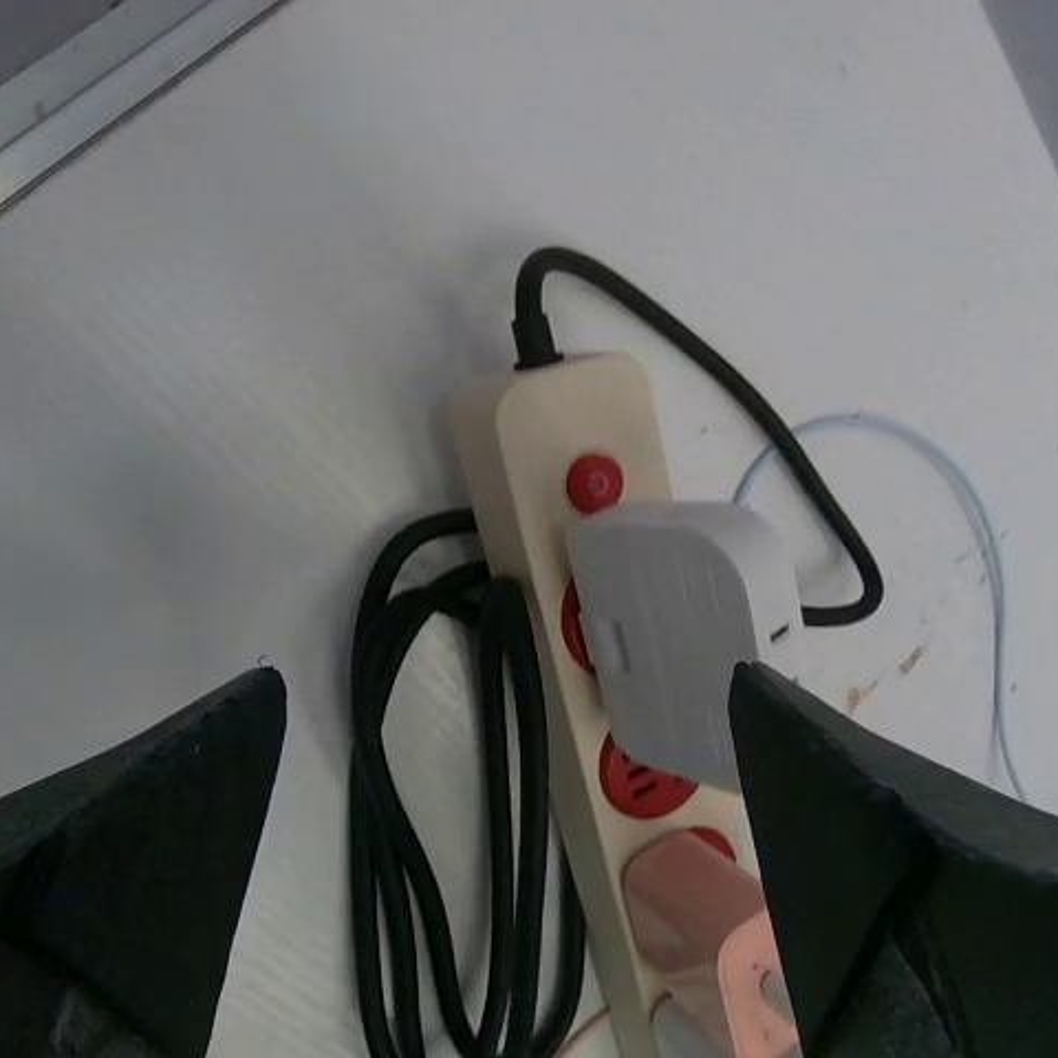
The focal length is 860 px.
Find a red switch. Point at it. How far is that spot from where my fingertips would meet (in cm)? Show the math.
Where the fingertips would meet: pixel (508, 678), depth ~ 14.8 cm
Red switch: pixel (594, 479), depth ~ 21.1 cm
Ahead = object depth - fingertip depth = 21.1 - 14.8 = 6.3 cm
Right of the fingertips ~ 1.7 cm
Down from the fingertips ~ -3.8 cm
Straight-line distance = sqrt(ahead**2 + right**2 + down**2) = sqrt(6.3**2 + 1.7**2 + (-3.8)**2) = 7.6 cm
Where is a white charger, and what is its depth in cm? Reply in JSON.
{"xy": [686, 585], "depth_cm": 18.2}
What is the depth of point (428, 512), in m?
0.245
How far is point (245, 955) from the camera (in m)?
0.231
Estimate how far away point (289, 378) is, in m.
0.225
